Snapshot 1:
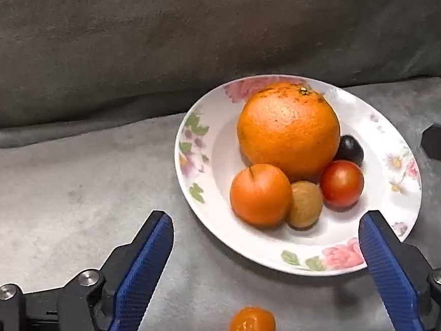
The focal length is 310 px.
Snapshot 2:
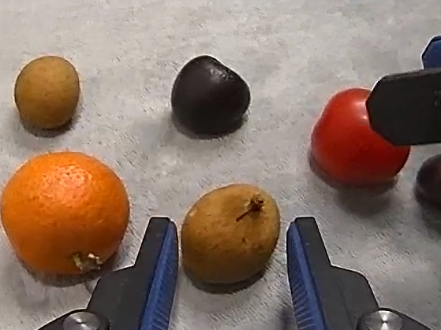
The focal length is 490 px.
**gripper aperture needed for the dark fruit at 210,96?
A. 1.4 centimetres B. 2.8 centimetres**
B

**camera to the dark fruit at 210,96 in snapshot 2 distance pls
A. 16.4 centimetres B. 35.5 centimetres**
A

